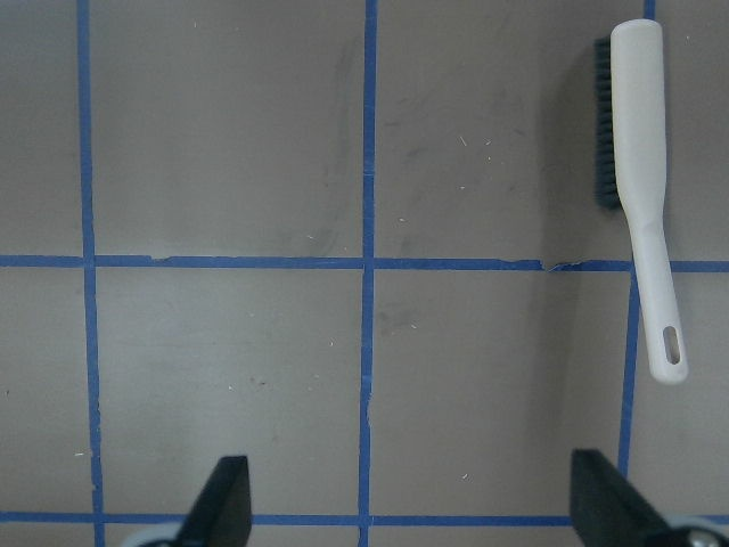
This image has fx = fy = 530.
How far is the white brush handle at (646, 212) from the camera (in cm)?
39.8
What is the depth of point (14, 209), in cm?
45.7
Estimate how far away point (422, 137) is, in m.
0.45
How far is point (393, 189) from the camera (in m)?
0.46
